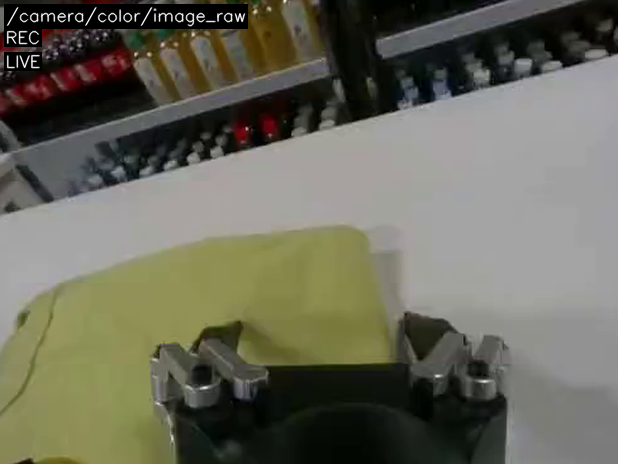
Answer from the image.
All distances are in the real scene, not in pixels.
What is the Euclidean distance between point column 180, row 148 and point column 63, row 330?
909 mm
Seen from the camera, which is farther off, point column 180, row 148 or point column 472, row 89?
Point column 180, row 148
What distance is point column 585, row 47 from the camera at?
858 mm
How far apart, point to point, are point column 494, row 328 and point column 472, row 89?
801 mm
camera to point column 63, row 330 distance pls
308 mm
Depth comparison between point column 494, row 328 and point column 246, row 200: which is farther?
Point column 246, row 200
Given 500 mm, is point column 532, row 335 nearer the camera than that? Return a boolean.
True
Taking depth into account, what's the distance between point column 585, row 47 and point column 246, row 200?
864 mm
